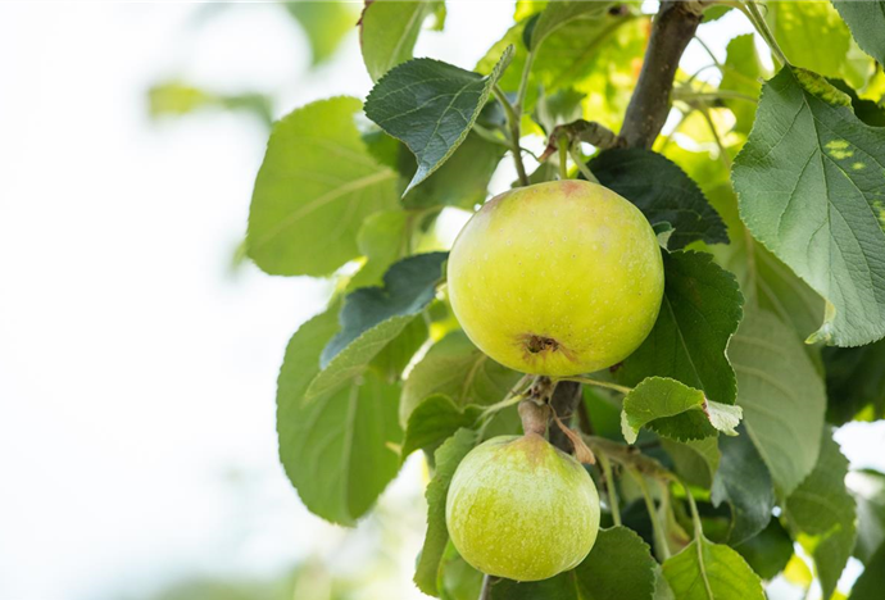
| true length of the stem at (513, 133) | 3.6 centimeters |
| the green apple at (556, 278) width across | 6.1 centimeters |
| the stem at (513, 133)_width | 0.3 centimeters |
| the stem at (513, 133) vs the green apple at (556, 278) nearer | the green apple |
